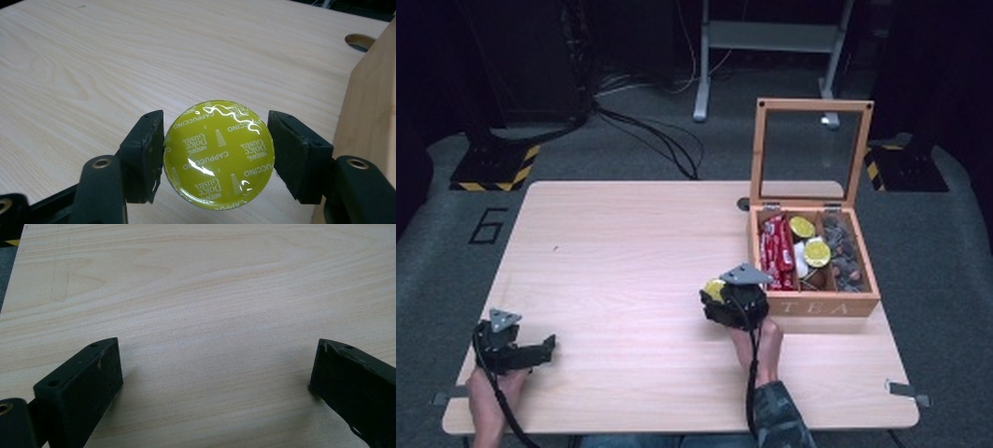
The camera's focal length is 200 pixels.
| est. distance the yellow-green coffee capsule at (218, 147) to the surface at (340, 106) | 20.0 cm |
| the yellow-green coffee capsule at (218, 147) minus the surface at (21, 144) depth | -10.6 cm |
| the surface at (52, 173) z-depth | 17.1 cm |
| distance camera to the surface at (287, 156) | 8.2 cm |
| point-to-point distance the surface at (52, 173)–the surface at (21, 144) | 4.9 cm |
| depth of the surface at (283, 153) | 8.5 cm |
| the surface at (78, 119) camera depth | 20.6 cm |
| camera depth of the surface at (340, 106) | 21.7 cm |
